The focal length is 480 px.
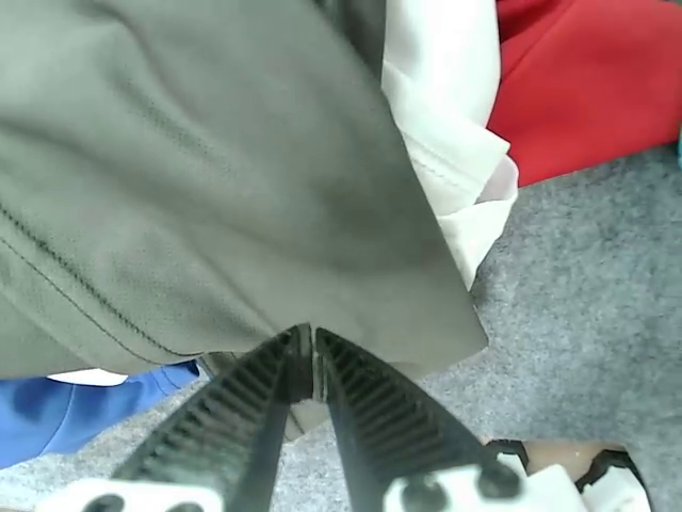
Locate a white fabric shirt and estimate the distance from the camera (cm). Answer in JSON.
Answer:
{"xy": [448, 97], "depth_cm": 14.1}

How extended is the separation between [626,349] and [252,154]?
19.3 cm

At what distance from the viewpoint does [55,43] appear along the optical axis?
5.19 inches

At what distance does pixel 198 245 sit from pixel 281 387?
65 millimetres

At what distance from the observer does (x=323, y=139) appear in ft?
0.395

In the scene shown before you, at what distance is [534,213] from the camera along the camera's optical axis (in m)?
0.202

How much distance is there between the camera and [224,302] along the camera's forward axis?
0.167m

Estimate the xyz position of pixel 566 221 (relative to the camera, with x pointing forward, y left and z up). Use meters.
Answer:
(0.202, -0.095, 0.015)

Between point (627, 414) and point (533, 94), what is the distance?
16.3 cm

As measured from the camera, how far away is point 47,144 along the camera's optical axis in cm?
13.8

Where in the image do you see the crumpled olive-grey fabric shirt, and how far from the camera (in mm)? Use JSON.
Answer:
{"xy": [191, 159], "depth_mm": 130}

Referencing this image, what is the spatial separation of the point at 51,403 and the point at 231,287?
91 millimetres

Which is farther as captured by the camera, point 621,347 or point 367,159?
point 621,347

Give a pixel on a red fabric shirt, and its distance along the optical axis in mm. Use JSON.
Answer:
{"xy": [586, 76], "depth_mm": 160}

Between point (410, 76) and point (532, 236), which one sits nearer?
point (410, 76)

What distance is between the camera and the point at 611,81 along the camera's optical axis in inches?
6.42

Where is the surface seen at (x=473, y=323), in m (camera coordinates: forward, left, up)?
(0.177, -0.050, -0.025)

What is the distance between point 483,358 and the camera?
22.2 centimetres

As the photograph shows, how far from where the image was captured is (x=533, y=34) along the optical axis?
0.155 m

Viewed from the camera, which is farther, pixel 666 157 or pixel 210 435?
pixel 666 157
